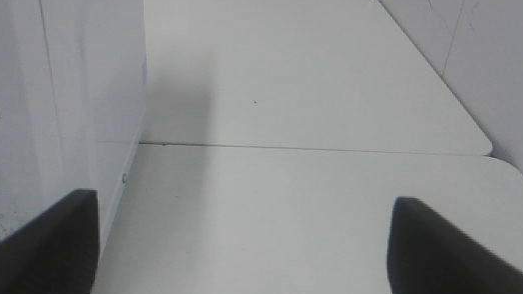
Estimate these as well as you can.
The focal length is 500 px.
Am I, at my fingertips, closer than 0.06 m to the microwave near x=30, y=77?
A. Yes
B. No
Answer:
B
